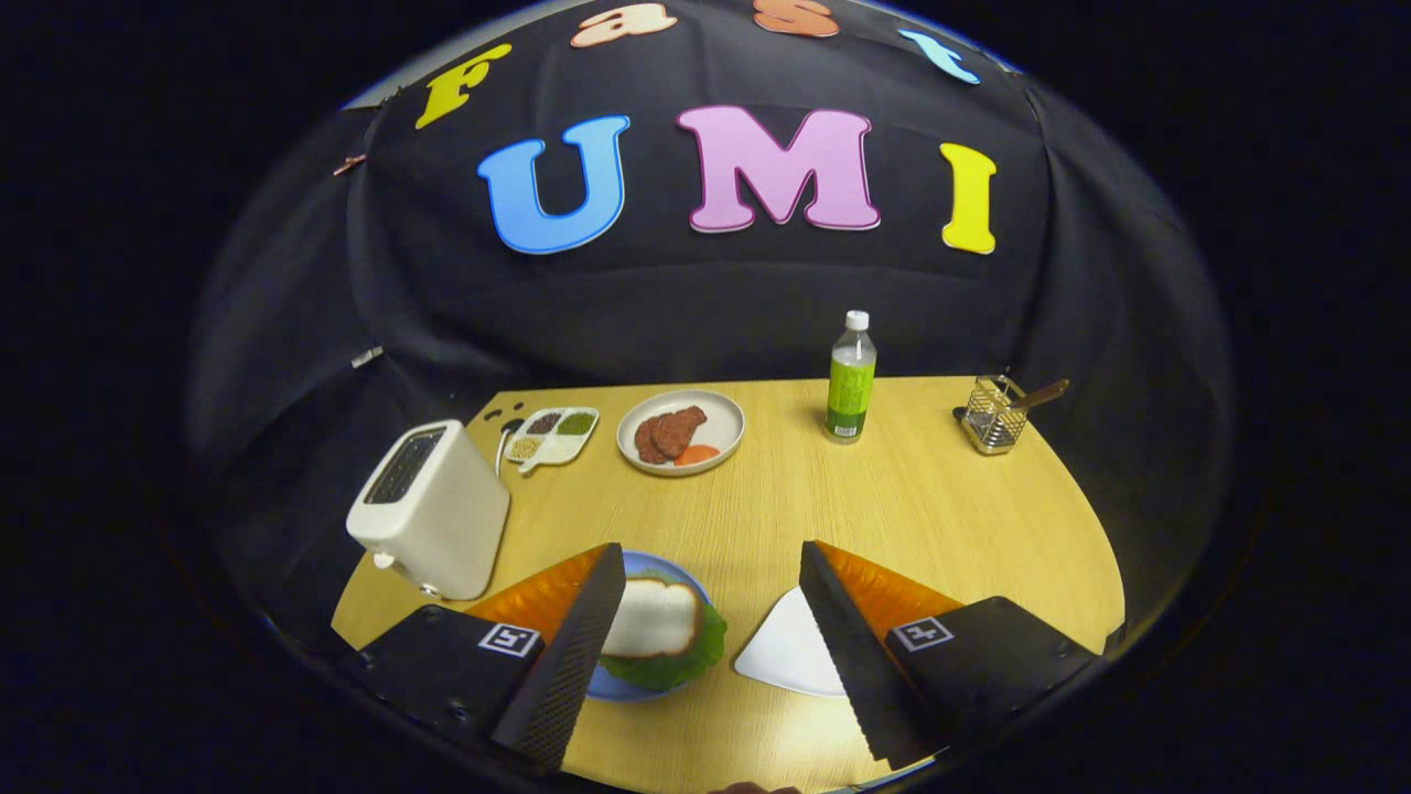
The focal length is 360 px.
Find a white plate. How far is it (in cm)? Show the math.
Location: (722, 428)
Opposite edges: (617, 432), (742, 432)
Span in pixels = 742 − 617 = 125 px
True span ≈ 20.0 cm
Depth = focal length × true span ÷ span in pixels = 360 × 20.0 ÷ 125 = 57.6 cm
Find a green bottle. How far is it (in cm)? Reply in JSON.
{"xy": [854, 354], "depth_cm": 42.3}
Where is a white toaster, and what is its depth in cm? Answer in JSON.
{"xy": [428, 511], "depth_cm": 26.5}
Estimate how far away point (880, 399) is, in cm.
59.8
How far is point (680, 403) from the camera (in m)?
0.630
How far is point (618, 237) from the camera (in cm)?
57.9
